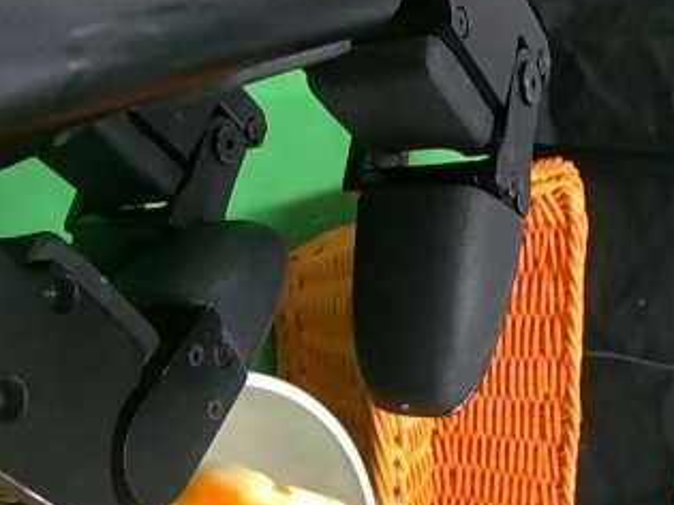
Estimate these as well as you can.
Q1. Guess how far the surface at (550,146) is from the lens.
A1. 93.0 cm

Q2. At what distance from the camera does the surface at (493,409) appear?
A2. 48.6 cm

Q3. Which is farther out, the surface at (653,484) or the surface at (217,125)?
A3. the surface at (653,484)

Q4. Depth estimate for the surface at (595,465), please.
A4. 101.7 cm

